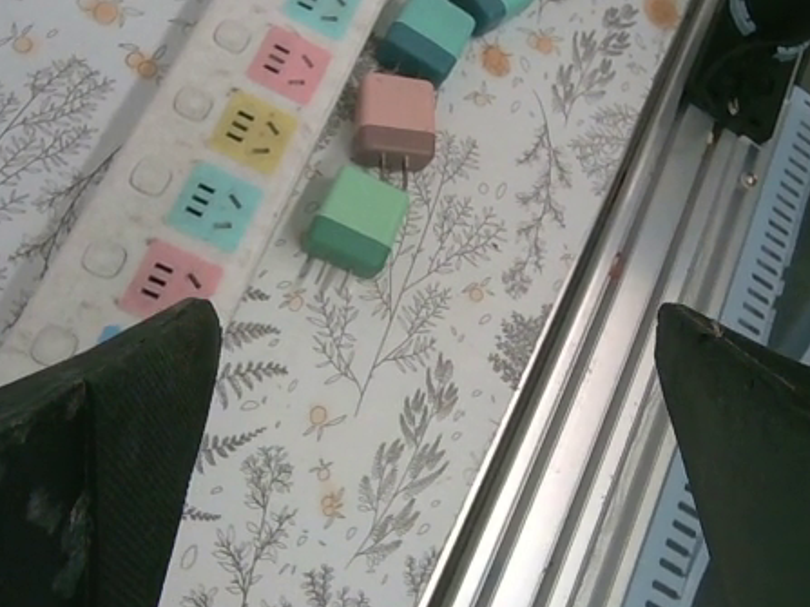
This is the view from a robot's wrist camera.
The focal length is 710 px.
Is the x-value of the pink plug at (x=395, y=105) larger than that of the power strip at (x=178, y=223) in the image?
yes
To swap the places of the pink plug at (x=395, y=105) and the power strip at (x=178, y=223), which way in the image must the pink plug at (x=395, y=105) move, left or right?
left
Scanning this photo from top to bottom, which of the pink plug at (x=395, y=105) or the power strip at (x=178, y=223) do you reach last?
the power strip
